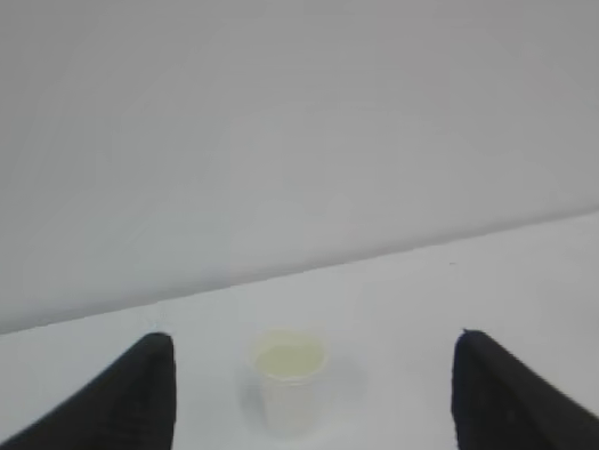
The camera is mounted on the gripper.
Quick one: the surface at 324,298 nearer the lens than the cup near 290,383?
a: No
b: Yes
a
From the camera, how far is the surface at 328,177?
a: 28 cm
b: 73 cm
c: 118 cm
d: 45 cm
b
Camera-to-surface at 90,234 range?
a: 134 cm
b: 69 cm
c: 510 cm
d: 262 cm
b
Identify whichever of the surface at 227,50 and the surface at 447,87 lies farther from the camera.
a: the surface at 447,87
b: the surface at 227,50
a
Which is farther out, the surface at 454,89 or the surface at 227,431?
a: the surface at 454,89
b: the surface at 227,431
a
